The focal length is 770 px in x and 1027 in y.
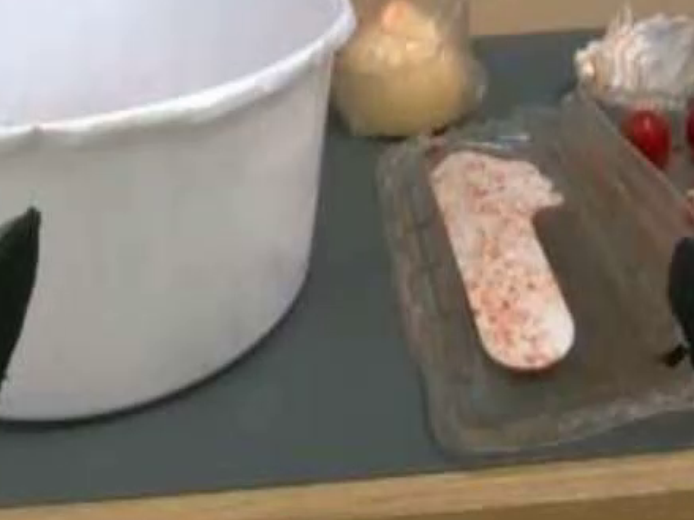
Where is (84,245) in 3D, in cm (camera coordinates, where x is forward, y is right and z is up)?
(23.2, -8.1, 0.3)

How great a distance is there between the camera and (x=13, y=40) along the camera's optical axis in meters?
0.38

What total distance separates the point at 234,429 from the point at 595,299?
0.15 meters

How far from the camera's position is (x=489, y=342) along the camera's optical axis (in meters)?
0.30

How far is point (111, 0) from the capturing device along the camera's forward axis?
0.40m

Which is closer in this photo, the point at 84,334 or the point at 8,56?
the point at 84,334

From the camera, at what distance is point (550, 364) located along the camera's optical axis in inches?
11.49

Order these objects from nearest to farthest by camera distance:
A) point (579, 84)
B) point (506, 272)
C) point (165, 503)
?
point (165, 503)
point (506, 272)
point (579, 84)

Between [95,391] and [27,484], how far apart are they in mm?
32

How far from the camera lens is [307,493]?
248 mm

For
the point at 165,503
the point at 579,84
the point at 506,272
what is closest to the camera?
the point at 165,503

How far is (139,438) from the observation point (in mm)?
265

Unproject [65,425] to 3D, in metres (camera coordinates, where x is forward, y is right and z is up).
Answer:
(0.270, -0.101, -0.045)

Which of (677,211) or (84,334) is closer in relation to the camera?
(84,334)

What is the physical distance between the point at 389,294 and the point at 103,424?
0.13m

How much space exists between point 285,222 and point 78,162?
8.7cm

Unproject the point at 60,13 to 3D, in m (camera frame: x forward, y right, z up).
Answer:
(0.391, -0.149, 0.096)

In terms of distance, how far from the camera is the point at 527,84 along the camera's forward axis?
522 mm

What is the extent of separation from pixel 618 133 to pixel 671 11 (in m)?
0.28

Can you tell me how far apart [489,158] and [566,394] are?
0.489 ft

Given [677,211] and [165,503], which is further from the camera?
[677,211]

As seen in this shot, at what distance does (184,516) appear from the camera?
0.24m

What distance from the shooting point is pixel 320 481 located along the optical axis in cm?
25.3
